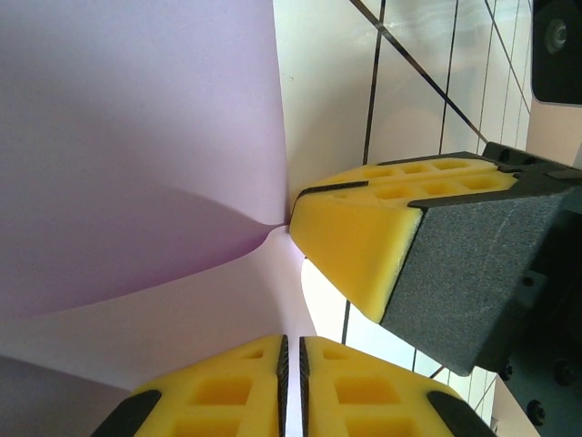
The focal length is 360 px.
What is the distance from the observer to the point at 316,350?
0.265 ft

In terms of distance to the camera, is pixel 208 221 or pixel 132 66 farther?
pixel 208 221

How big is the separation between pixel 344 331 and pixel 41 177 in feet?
0.435

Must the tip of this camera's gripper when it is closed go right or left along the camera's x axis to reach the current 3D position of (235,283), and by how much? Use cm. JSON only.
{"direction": "left", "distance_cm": 1.7}

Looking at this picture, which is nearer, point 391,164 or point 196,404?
point 196,404

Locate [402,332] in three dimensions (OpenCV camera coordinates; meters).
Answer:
(0.031, 0.031, 0.100)

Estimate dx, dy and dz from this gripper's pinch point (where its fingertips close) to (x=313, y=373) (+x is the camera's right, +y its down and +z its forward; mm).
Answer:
(3, -4, -23)

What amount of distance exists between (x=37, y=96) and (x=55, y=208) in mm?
21

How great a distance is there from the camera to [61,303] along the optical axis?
0.071m

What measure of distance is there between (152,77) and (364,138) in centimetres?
10.0

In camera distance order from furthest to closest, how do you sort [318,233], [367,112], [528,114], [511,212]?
[528,114] > [367,112] > [318,233] > [511,212]

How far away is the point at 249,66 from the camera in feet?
0.337

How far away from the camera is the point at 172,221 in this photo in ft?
0.291

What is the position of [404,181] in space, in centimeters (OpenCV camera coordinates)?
(3.6, -1.2, 11.1)

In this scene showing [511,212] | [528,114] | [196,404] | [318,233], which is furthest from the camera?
[528,114]

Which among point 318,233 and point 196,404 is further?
point 318,233

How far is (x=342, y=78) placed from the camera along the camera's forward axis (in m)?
0.140

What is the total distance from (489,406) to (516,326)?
54.3 cm

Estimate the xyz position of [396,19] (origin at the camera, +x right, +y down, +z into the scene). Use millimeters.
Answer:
(51, -96, 170)

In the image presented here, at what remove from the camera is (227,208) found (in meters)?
0.102

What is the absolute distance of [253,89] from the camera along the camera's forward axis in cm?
10.4

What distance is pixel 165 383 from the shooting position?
67mm

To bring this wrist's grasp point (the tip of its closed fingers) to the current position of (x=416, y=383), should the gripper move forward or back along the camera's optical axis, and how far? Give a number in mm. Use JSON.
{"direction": "back", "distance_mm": 27}

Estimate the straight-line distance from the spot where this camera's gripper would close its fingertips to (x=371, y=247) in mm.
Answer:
34

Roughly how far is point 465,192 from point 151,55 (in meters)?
0.085

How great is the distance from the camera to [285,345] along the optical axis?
86 millimetres

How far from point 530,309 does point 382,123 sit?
0.101m
